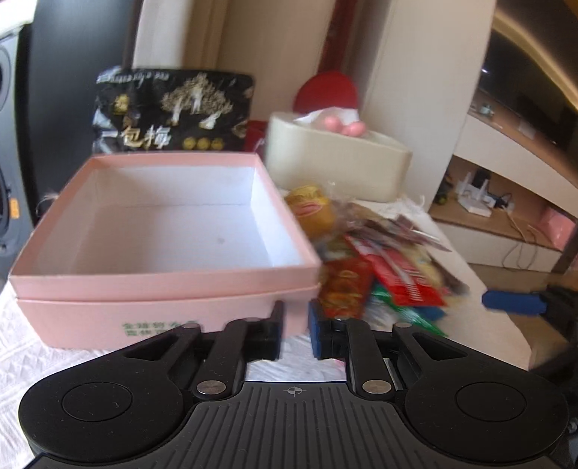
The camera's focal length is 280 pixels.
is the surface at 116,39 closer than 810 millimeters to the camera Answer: yes
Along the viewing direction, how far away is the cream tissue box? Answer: 401 millimeters
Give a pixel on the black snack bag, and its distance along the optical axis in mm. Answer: 172,114, 347 millimeters
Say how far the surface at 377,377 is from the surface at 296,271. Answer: 95 millimeters
